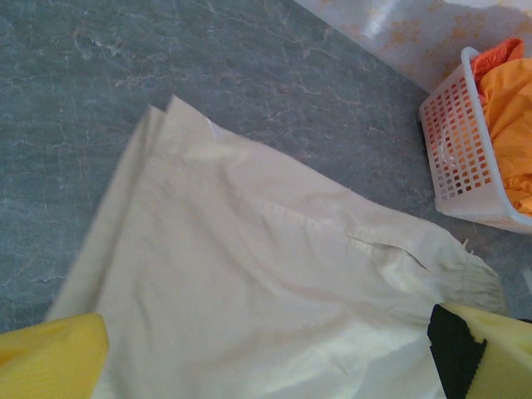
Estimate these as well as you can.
Prompt: Is the gripper currently to the right of the white basket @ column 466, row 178, so that it must move left?
a: No b: Yes
Response: a: No

Prompt: What's the z-distance of the white basket from the camera?
a: 231 mm b: 439 mm
Response: b: 439 mm

